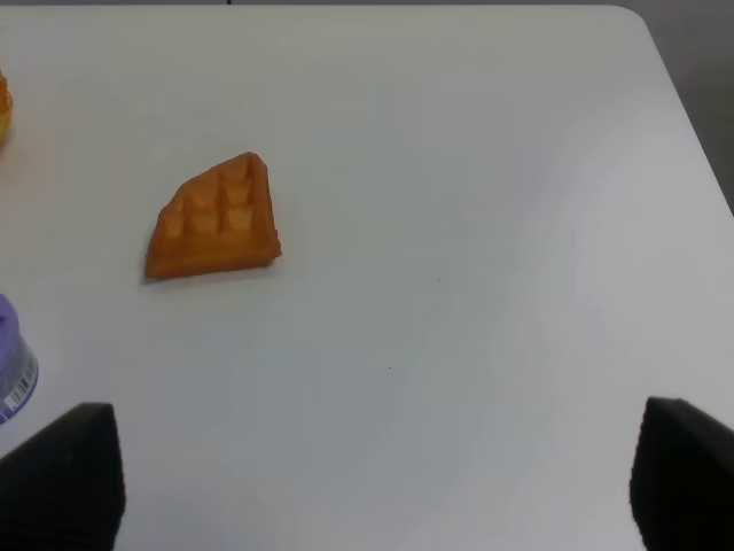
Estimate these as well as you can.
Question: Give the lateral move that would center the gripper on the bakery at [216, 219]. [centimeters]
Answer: 9.2 cm to the left

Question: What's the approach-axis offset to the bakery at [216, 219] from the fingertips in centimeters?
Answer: Roughly 33.8 cm

